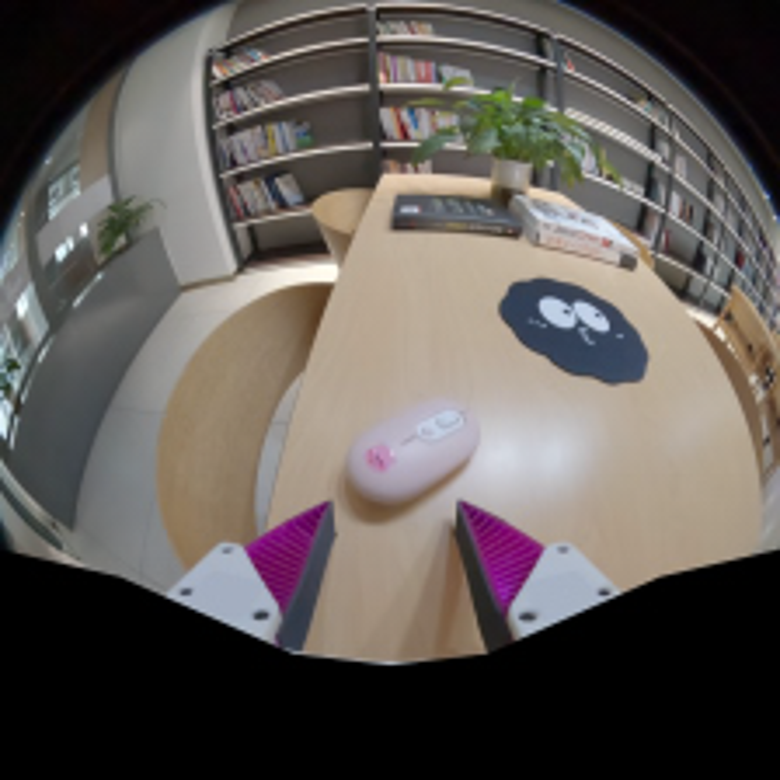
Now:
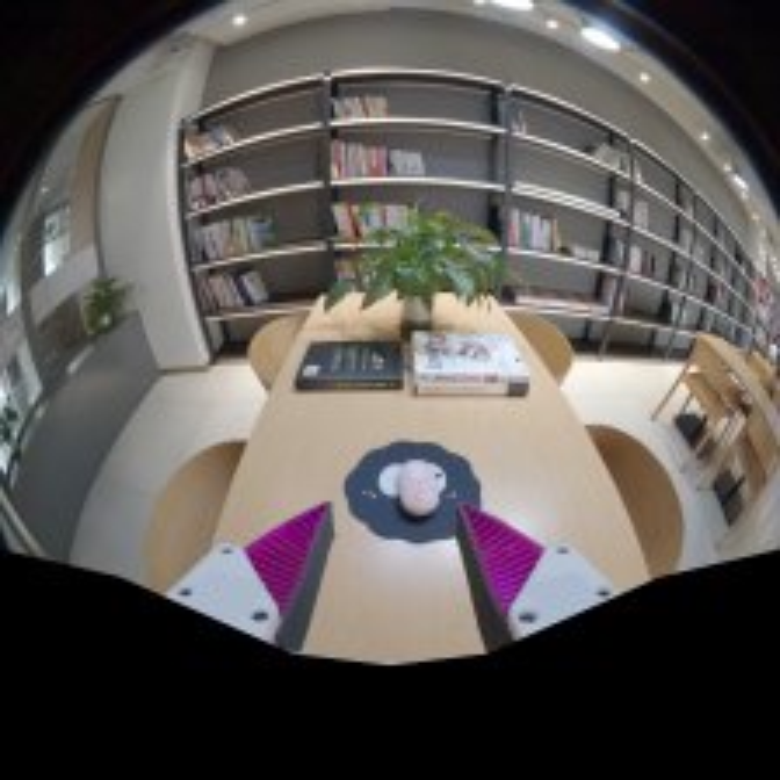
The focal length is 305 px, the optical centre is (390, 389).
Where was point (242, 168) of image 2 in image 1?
[275, 81]
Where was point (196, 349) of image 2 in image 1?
[223, 259]
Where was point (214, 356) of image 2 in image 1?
[241, 265]
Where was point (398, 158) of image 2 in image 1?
[448, 71]
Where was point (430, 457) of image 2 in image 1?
[582, 297]
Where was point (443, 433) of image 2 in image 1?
[582, 280]
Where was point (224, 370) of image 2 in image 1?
[252, 278]
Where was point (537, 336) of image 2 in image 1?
hidden
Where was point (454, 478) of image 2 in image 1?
[616, 321]
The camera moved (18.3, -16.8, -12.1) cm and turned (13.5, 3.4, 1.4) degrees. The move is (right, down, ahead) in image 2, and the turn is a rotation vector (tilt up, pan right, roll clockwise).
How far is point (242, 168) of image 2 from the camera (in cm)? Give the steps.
Match in image 1: (275, 81)
Lens distortion: too large to triangulate
Depth: about 156.2 cm
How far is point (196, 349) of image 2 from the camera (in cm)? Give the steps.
Match in image 1: (223, 259)
Lens distortion: too large to triangulate
Depth: about 209.5 cm
